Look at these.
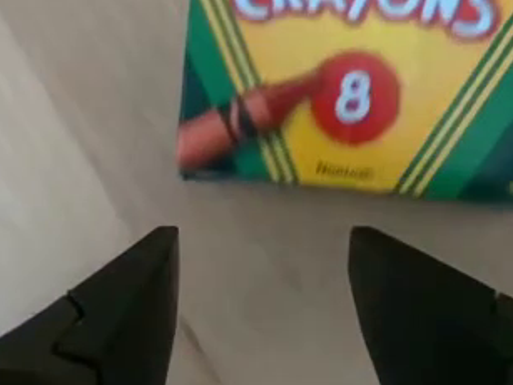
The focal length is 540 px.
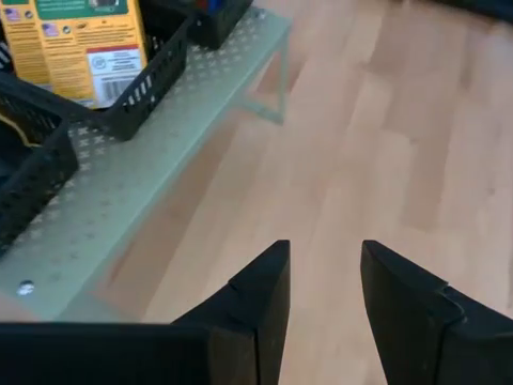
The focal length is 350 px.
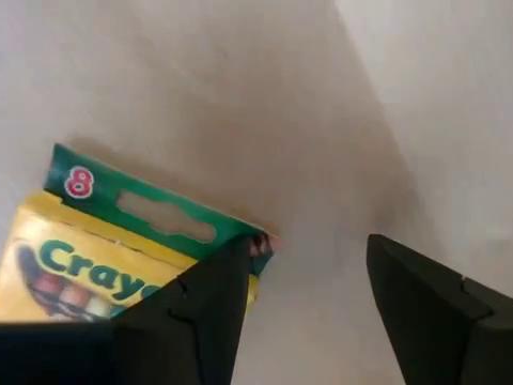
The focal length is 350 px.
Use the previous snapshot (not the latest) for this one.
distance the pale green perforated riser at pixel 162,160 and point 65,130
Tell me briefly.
Best guess: 7 cm.
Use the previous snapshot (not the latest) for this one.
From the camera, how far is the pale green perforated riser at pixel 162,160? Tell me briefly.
Depth: 27 cm.
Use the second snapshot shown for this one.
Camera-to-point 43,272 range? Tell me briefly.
Close to 24 cm.
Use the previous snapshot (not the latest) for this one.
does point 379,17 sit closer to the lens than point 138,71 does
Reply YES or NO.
NO.
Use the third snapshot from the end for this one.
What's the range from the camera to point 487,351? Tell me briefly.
I'd say 7 cm.
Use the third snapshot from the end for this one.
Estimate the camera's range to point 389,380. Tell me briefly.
Roughly 9 cm from the viewpoint.
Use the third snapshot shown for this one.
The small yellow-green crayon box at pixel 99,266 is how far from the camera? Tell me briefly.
Maybe 10 cm.
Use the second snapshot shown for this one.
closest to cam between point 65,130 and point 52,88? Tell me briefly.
I'd say point 65,130.
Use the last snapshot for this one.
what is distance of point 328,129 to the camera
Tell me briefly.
10 cm.
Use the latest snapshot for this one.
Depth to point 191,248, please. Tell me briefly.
Roughly 11 cm from the viewpoint.
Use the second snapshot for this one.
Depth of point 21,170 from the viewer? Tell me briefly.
Estimated at 22 cm.
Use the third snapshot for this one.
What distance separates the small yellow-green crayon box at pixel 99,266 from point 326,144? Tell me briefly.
About 8 cm.
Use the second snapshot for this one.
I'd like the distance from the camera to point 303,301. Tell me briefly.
About 37 cm.
